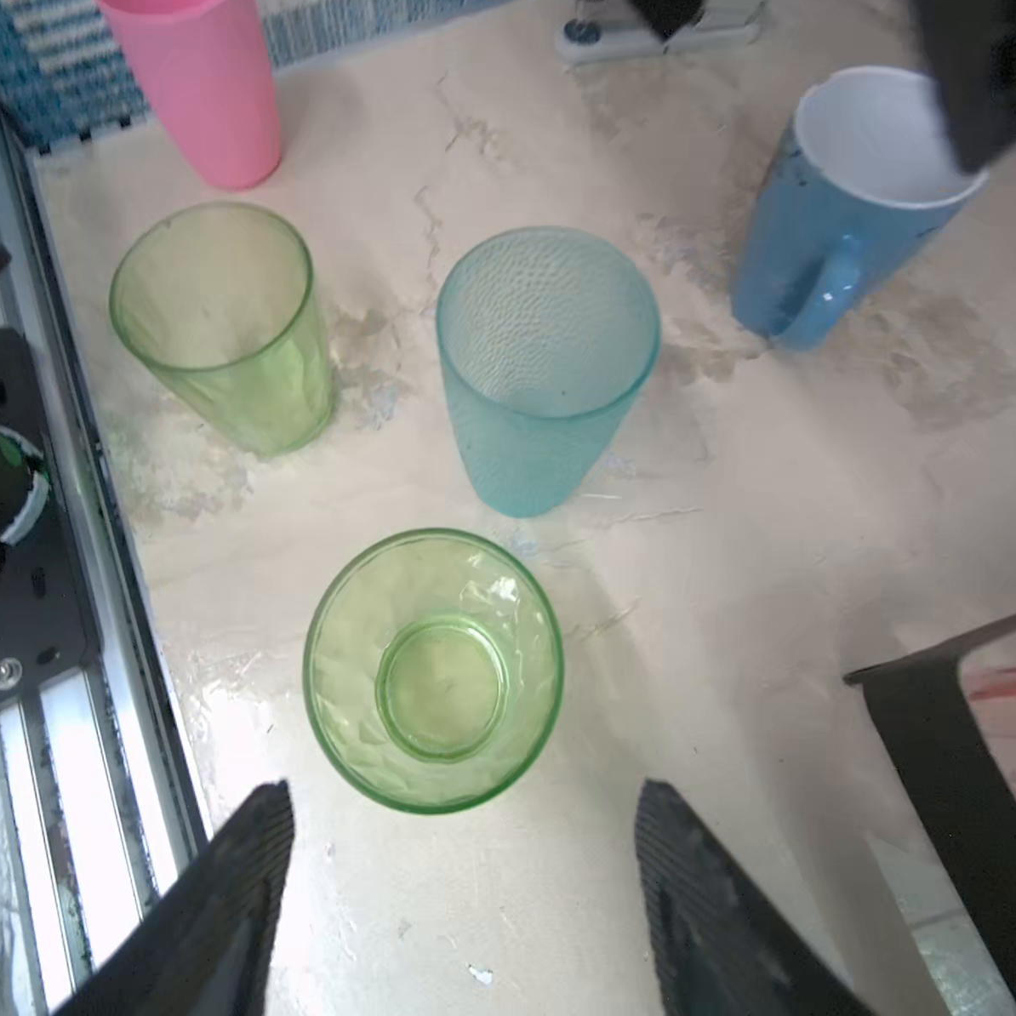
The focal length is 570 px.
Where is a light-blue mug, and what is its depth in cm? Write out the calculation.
Position in the image: (838, 223)
Opposite edges: (780, 143), (898, 267)
Span in pixels = sqrt((898 - 780)^2 + (267 - 143)^2) = 171 px
True span ≈ 7.7 cm
Depth = focal length * true span / span in pixels = 570 * 7.7 / 171 = 25.7 cm
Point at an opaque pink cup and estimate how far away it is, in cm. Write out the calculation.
Position in the image: (191, 39)
Opposite edges: (149, 103), (265, 44)
Span in pixels = sqrt((265 - 149)^2 + (103 - 44)^2) = 130 px
True span ≈ 7.4 cm
Depth = focal length * true span / span in pixels = 570 * 7.4 / 130 = 32.4 cm
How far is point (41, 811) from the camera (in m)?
0.254
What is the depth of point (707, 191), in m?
0.385
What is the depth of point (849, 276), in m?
0.250
